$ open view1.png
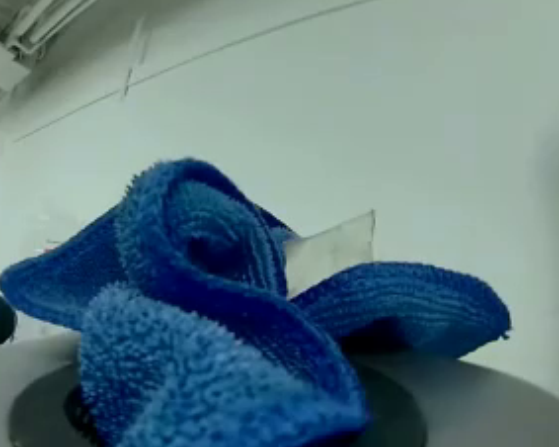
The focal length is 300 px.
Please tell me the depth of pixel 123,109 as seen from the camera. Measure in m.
Approximately 1.52 m.

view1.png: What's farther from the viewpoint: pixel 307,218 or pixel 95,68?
Pixel 95,68.

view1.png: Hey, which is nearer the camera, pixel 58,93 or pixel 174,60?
Pixel 174,60.

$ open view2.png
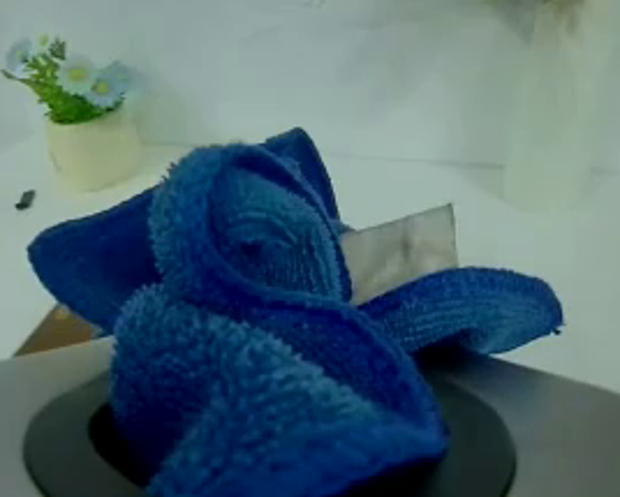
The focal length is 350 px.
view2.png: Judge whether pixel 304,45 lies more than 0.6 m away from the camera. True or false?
False.

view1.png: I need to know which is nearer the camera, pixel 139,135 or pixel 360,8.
Pixel 360,8.

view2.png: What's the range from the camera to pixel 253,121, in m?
Approximately 0.37 m.

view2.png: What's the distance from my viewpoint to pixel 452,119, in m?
Approximately 0.33 m.

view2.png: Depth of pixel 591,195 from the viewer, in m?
Approximately 0.30 m.

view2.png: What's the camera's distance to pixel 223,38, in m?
Approximately 0.31 m.

